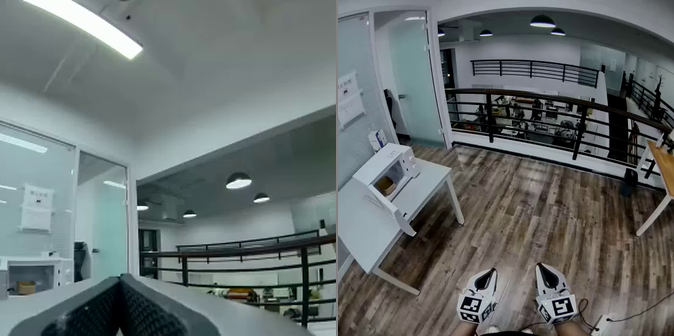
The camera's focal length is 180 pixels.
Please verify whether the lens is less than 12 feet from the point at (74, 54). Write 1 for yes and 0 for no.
1
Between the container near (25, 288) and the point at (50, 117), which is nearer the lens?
the container near (25, 288)
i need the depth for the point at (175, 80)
9.6 feet
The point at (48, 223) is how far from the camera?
5.1 feet
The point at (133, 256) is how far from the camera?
7.7 feet
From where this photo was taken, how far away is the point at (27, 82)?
5.9 feet
